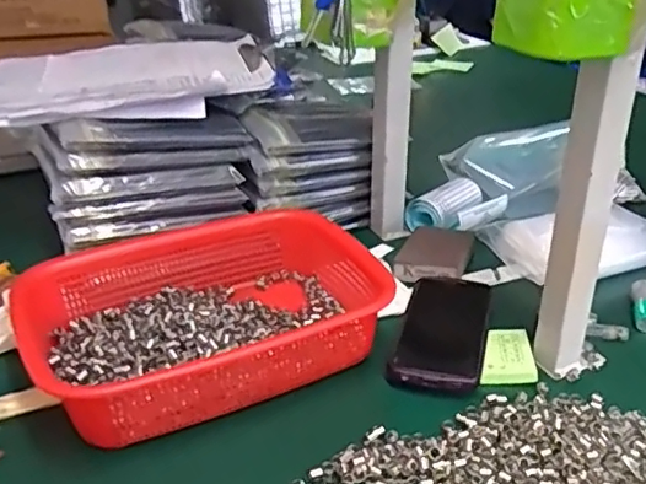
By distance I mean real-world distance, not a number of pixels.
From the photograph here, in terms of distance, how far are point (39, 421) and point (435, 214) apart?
47.3 centimetres

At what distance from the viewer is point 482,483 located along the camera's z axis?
1.521 feet

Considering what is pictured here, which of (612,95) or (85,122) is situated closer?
(612,95)

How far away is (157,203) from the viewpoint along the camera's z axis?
75.5 cm

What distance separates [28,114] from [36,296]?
8.08 inches

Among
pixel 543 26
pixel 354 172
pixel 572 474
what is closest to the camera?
pixel 543 26

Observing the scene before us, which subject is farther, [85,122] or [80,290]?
[85,122]

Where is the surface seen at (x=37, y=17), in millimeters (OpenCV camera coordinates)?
(-586, -462, 1514)

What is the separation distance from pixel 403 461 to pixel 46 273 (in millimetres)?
352

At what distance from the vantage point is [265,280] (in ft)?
2.35

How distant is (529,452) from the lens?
483mm

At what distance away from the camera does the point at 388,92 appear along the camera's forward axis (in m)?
0.75

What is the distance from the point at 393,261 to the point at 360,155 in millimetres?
149

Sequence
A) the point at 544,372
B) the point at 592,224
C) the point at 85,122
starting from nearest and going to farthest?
the point at 592,224 → the point at 544,372 → the point at 85,122

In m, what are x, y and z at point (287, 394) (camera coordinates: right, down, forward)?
(-0.029, 0.127, 0.571)

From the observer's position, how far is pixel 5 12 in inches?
58.53

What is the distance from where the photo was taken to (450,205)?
820 mm

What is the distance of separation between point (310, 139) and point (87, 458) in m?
0.41

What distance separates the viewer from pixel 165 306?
0.65 meters

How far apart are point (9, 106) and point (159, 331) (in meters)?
0.30

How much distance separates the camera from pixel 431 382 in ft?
1.84

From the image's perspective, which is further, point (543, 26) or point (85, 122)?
point (85, 122)

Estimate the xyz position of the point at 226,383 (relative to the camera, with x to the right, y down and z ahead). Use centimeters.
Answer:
(-7.2, 10.8, 52.7)
